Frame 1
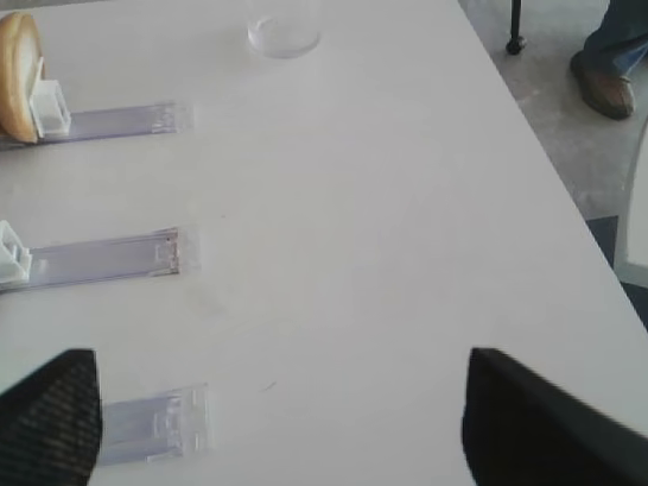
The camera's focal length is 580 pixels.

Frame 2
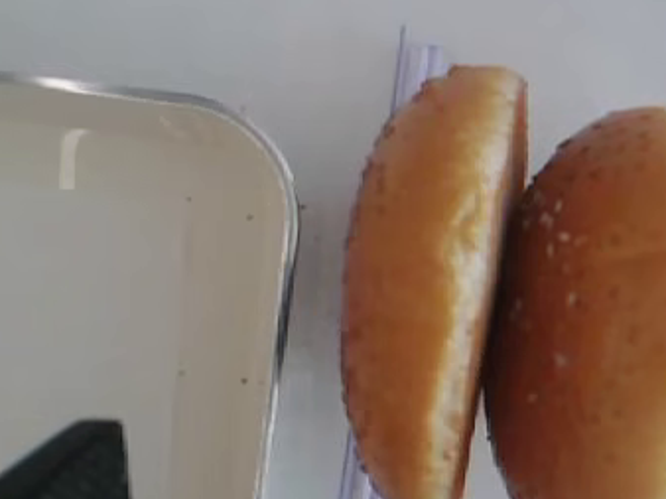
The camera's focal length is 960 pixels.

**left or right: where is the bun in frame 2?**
right

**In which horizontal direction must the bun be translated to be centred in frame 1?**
right

